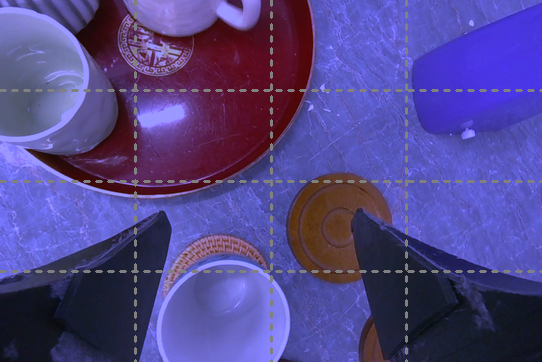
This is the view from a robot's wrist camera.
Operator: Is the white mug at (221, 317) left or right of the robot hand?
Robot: Left.
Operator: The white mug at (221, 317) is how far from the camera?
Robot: 29.7cm.
